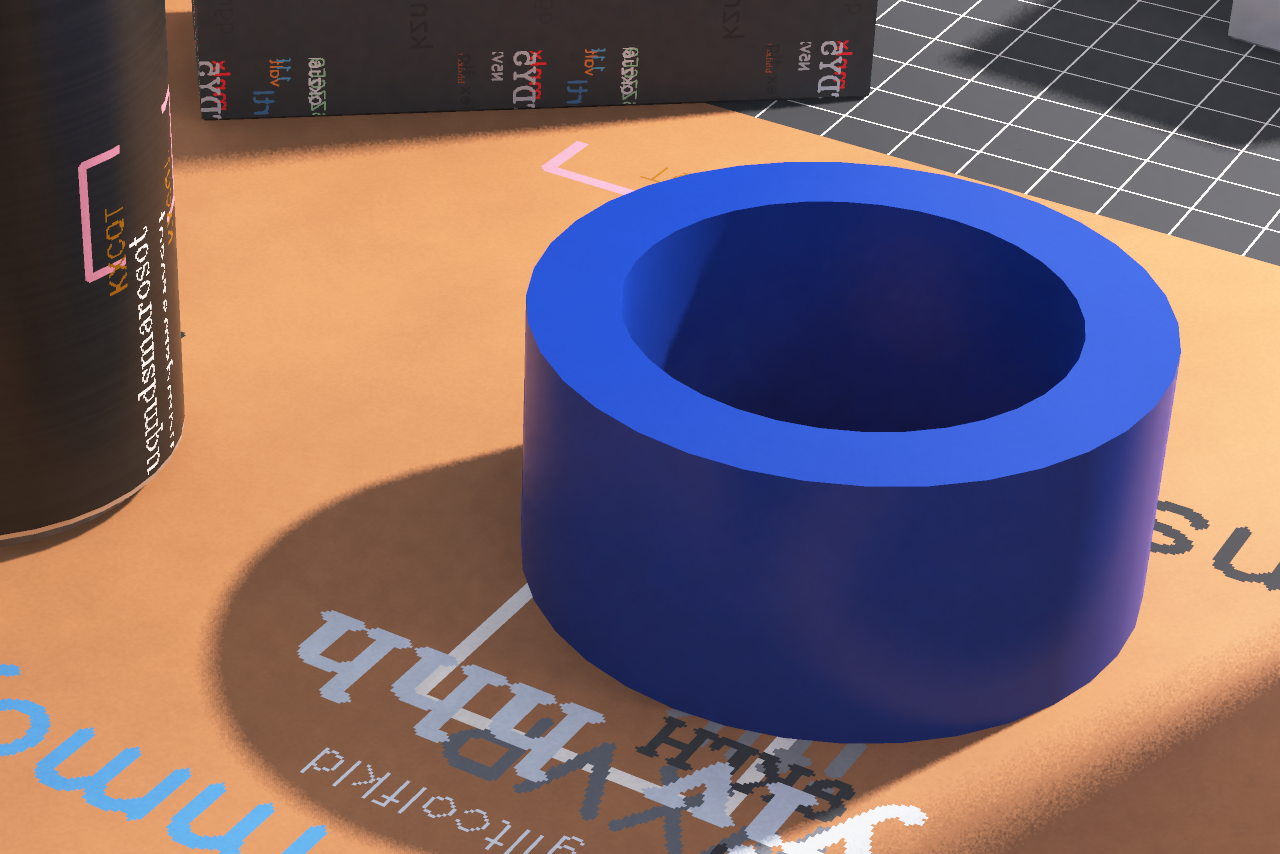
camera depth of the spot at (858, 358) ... 53.7 centimetres
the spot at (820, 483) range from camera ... 44.4 centimetres
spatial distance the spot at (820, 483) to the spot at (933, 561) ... 2.3 centimetres
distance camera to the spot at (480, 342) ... 57.0 centimetres
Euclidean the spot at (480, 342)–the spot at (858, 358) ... 7.7 centimetres
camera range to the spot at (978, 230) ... 51.5 centimetres
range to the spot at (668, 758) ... 46.4 centimetres
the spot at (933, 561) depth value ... 45.2 centimetres
